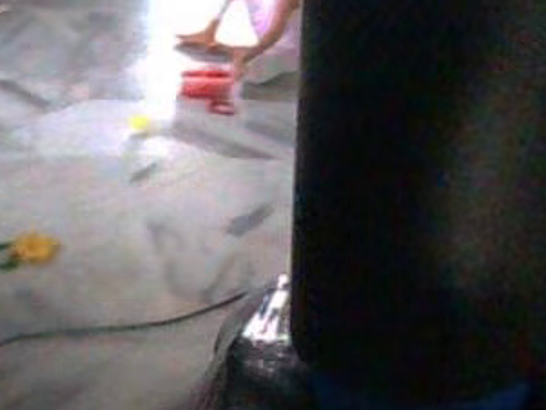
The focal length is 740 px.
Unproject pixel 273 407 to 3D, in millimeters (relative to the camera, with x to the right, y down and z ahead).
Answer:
(0, 18, 63)

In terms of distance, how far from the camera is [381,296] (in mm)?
59

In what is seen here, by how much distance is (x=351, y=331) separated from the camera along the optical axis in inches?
2.44

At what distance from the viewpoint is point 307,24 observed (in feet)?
0.209

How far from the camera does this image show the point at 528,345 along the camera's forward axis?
62mm

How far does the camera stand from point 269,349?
0.228 ft

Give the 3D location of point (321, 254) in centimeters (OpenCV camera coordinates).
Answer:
(0.4, 0.4, 6.3)

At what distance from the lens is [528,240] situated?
5.8cm

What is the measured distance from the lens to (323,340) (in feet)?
0.212

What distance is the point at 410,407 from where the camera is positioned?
0.062 metres

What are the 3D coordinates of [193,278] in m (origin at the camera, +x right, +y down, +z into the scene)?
(-0.139, 0.132, 1.324)

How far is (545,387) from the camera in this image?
0.065 metres
